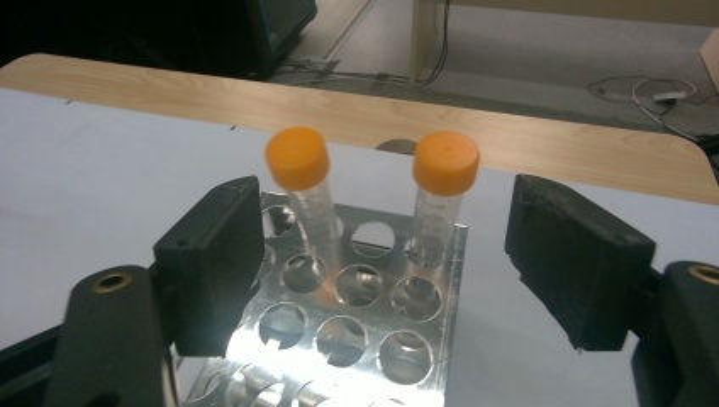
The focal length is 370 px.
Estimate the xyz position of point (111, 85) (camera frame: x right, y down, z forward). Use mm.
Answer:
(-299, -142, 440)

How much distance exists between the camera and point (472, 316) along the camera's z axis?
0.21 m

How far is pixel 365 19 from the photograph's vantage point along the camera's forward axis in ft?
6.72

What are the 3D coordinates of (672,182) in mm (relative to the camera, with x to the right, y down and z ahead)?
(252, -17, 294)

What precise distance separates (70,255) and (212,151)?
0.420ft

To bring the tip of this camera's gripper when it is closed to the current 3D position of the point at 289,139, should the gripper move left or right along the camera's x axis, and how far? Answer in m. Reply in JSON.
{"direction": "left", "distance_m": 0.033}

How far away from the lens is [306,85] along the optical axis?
1.64 metres

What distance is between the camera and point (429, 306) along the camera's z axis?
0.14 meters

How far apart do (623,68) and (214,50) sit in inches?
68.12

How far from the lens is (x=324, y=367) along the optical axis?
0.424ft

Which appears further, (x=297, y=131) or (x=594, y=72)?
(x=594, y=72)

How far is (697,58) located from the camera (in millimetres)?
1623

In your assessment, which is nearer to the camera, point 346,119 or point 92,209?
point 92,209

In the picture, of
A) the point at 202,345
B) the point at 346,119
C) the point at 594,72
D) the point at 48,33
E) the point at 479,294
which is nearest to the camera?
the point at 202,345

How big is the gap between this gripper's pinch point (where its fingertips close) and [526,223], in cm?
3.9

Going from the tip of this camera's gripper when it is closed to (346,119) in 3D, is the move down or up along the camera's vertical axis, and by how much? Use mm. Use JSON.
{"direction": "up", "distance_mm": 91}

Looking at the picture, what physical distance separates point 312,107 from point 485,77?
1447 millimetres

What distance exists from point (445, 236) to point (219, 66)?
1.55m

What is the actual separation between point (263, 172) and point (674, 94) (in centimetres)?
179.1

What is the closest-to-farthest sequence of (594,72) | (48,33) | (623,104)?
1. (48,33)
2. (623,104)
3. (594,72)

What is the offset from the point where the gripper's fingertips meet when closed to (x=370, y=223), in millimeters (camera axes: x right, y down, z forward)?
(-4, 2, 57)

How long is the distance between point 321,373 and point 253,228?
0.06 m

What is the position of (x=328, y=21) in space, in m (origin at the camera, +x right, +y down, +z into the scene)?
(-0.173, -1.020, 2.056)

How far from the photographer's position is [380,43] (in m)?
1.87

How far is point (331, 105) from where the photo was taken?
389 mm

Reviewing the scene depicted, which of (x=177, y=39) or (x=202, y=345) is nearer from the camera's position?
(x=202, y=345)

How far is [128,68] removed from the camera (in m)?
0.47
